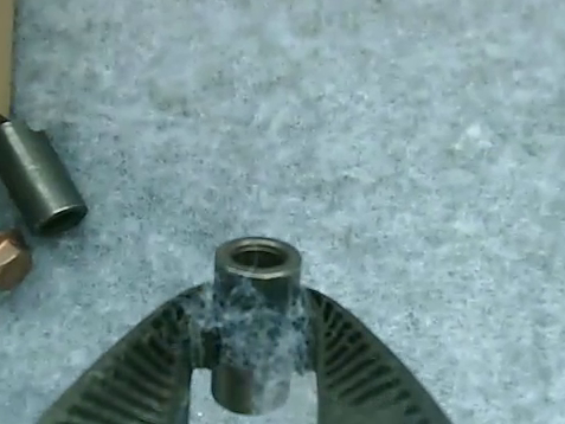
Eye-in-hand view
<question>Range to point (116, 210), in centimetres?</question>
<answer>approx. 17.5 cm</answer>
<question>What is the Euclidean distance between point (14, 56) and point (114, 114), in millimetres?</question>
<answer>approx. 42 mm</answer>
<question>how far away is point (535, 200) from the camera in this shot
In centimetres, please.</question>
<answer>approx. 16.5 cm</answer>
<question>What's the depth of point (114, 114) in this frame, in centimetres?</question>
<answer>approx. 17.9 cm</answer>
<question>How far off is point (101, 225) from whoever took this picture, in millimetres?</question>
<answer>approx. 175 mm</answer>
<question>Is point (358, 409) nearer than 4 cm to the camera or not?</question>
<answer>no</answer>
